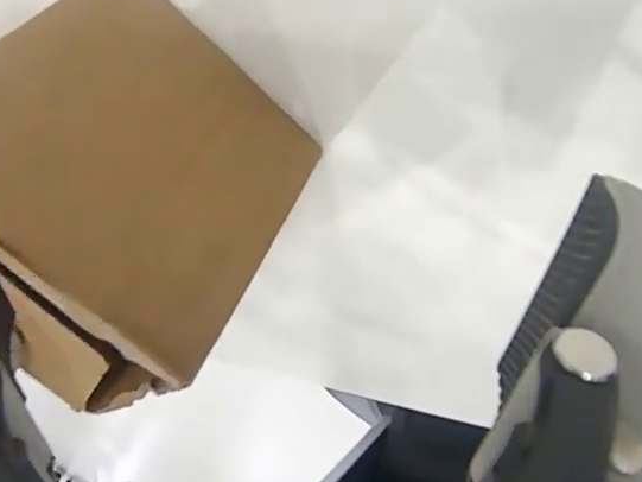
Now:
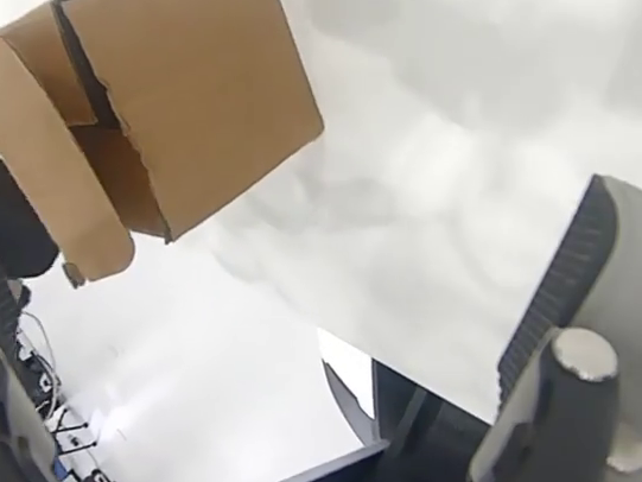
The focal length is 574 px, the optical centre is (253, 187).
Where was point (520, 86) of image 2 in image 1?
[429, 123]
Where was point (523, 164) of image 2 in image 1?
[457, 198]
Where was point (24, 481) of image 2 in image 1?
on the gripper
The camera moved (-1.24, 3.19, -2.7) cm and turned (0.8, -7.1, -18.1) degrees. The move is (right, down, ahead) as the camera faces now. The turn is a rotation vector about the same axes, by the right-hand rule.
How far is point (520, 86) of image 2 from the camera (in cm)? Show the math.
Match in image 1: (429, 123)
Lens distortion: small
Corrected for the turn = (429, 123) rotated by (-0.8, 7.1, 18.1) degrees = (520, 200)
Shift in y = 200 - 86 = 114 px
Pixels from centre = 200 - 187 = 13 px
Depth = (focal length · move down - pixels from centre · move ahead) / shift = (574 · 3.19 - 13 · (-2.7)) / 114 = (1831.06 - (-35.1)) / 114 = 1866.16 / 114 = 16.4 cm
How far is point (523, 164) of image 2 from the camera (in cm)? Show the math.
Match in image 1: (457, 198)
Lens distortion: small
Corrected for the turn = (457, 198) rotated by (-0.8, 7.1, 18.1) degrees = (524, 285)
Shift in y = 285 - 164 = 121 px
Pixels from centre = 285 - 187 = 98 px
Depth = (focal length · move down - pixels from centre · move ahead) / shift = (574 · 3.19 - 98 · (-2.7)) / 121 = (1831.06 - (-264.6)) / 121 = 2095.66 / 121 = 17.3 cm
